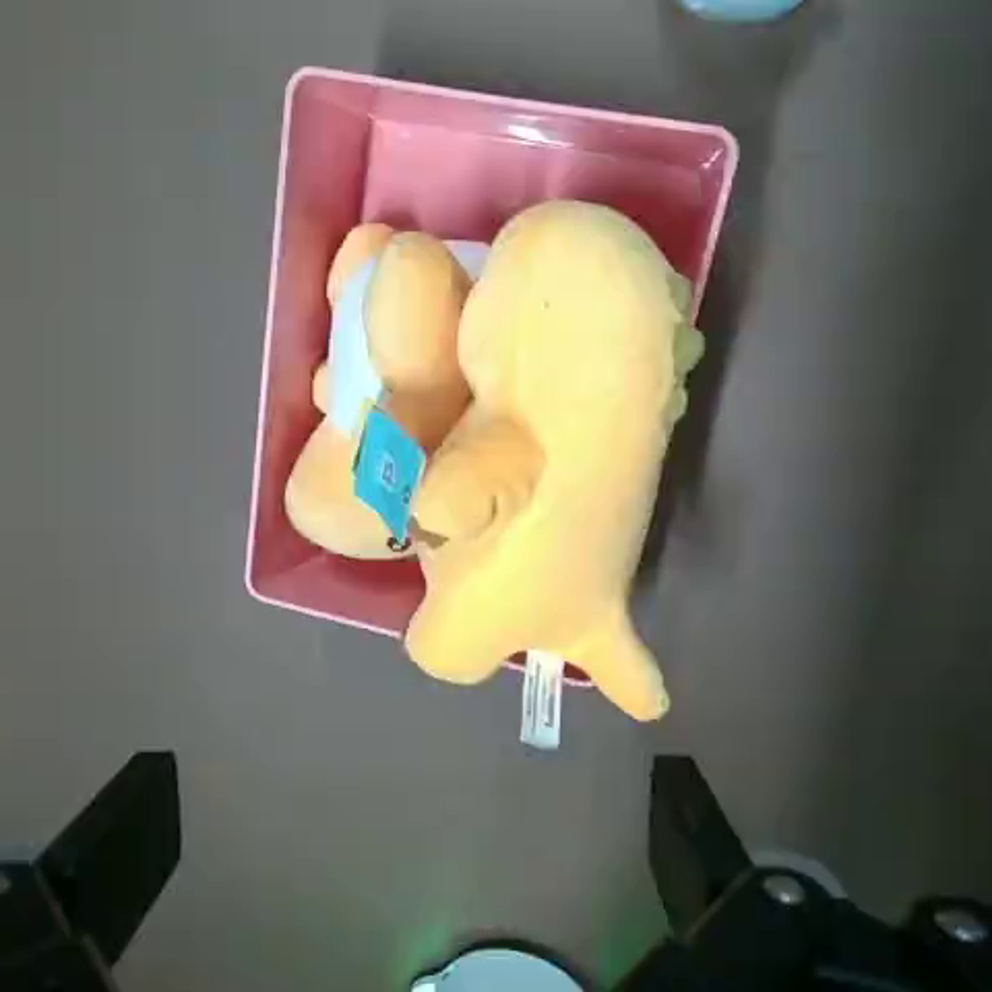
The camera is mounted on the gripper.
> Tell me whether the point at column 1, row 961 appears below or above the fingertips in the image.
below
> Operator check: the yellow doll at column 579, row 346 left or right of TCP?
right
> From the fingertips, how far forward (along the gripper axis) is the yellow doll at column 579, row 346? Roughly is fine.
9 in
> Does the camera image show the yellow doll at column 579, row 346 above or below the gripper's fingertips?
above
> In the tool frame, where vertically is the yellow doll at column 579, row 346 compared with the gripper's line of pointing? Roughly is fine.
4 in up
